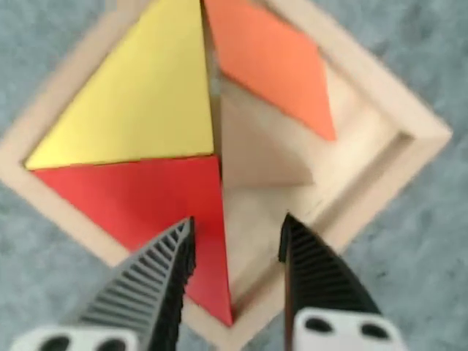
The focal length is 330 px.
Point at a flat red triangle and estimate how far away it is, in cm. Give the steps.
Pixel: (147, 193)
Edges: (130, 250), (204, 157)
Size in pixels = sqrt((204 - 130)^2 + (250 - 157)^2) = 119 px
True size ≈ 4.7 cm
Depth = focal length * true size / size in pixels = 330 * 4.7 / 119 = 13.0 cm
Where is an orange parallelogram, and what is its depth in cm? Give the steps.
Pixel: (274, 61)
Edges: (254, 93), (295, 29)
Size in pixels = sqrt((295 - 254)^2 + (93 - 29)^2) = 76 px
True size ≈ 2.5 cm
Depth = focal length * true size / size in pixels = 330 * 2.5 / 76 = 10.9 cm
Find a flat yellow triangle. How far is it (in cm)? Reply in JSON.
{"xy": [140, 102], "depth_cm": 11.8}
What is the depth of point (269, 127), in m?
0.125
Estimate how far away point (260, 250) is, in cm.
13.3
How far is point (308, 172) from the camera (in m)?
0.128
